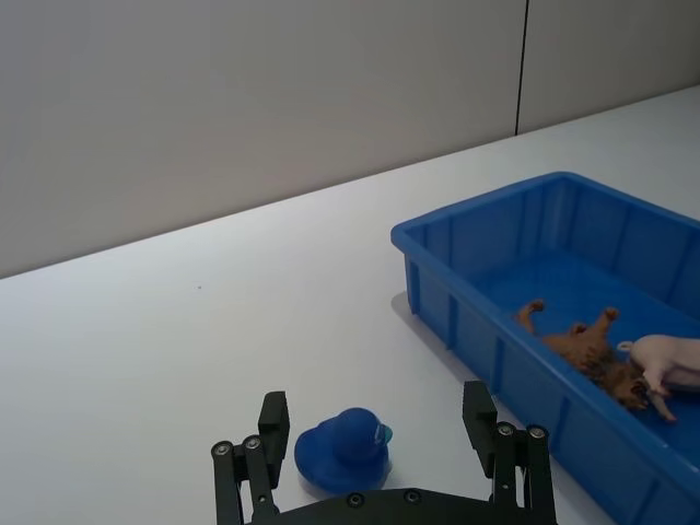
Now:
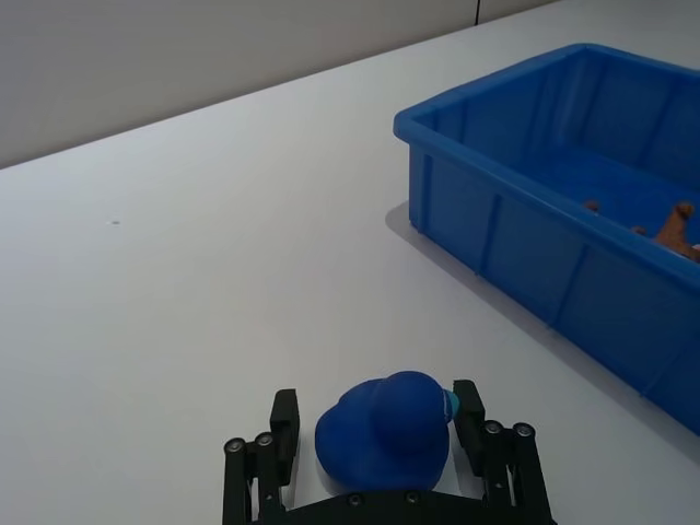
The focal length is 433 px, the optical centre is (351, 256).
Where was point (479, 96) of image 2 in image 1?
[463, 215]
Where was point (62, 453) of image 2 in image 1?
[140, 442]
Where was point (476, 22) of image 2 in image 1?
[515, 132]
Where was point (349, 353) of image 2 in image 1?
[339, 400]
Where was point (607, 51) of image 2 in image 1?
[580, 180]
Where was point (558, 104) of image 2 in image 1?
[544, 218]
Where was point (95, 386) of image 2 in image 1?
[166, 402]
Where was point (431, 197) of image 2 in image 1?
[418, 289]
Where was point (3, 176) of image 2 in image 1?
[129, 248]
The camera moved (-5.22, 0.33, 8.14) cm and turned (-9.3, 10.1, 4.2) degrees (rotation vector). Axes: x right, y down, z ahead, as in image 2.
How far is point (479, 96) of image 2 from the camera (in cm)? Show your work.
Match in image 1: (463, 215)
Lens distortion: small
With the camera's turn undone = (463, 215) rotated by (9.3, -10.1, -4.2) degrees = (381, 139)
Disparity in x = 381 - 479 = -98 px
Pixels from centre = 381 - 351 = 30 px
Depth = (focal length · move right - pixels from centre · move ahead) / disparity = (433 · (-5.22) - 30 · 8.14) / (-98) = (-2260.26 - 244.2) / (-98) = -2504.46 / (-98) = 25.6 cm
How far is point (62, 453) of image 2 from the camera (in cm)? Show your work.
Match in image 1: (140, 442)
Lens distortion: small
With the camera's turn undone = (140, 442) rotated by (9.3, -10.1, -4.2) degrees = (65, 396)
Disparity in y = 396 - 453 = -57 px
Pixels from centre = 396 - 256 = 140 px
Depth = (focal length · move down - pixels from centre · move ahead) / disparity = (433 · 0.33 - 140 · 8.14) / (-57) = (142.89 - 1139.6) / (-57) = -996.71 / (-57) = 17.5 cm
